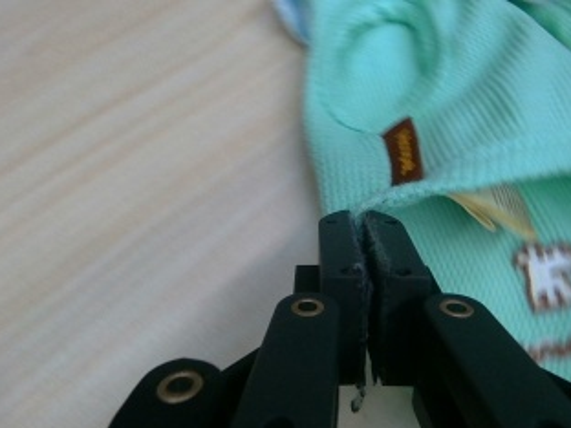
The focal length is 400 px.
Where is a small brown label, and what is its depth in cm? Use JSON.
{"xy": [401, 150], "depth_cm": 14.0}
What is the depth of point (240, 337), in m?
0.129
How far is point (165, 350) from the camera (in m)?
0.127
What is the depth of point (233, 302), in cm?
13.4
